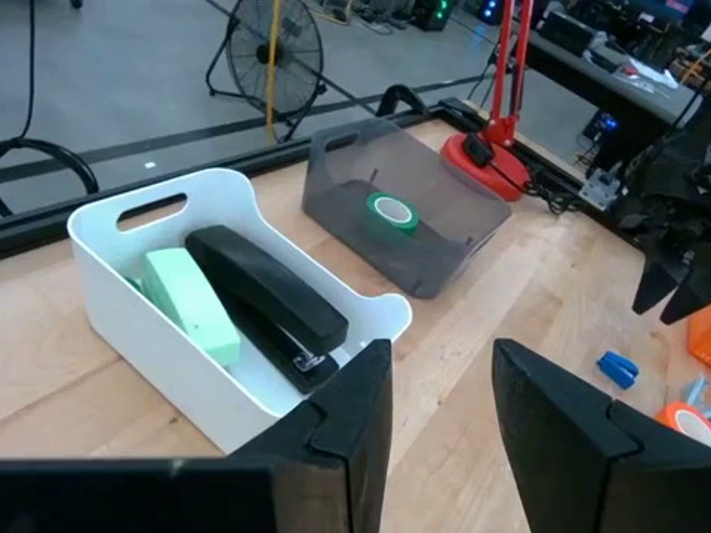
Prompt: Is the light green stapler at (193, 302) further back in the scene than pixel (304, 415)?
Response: Yes

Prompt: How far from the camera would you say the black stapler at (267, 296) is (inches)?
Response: 13.4

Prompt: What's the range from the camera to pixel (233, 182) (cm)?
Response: 38.7

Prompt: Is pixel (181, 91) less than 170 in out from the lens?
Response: Yes

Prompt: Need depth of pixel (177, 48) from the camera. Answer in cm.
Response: 269.4

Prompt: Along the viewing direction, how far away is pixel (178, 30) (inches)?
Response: 113.5

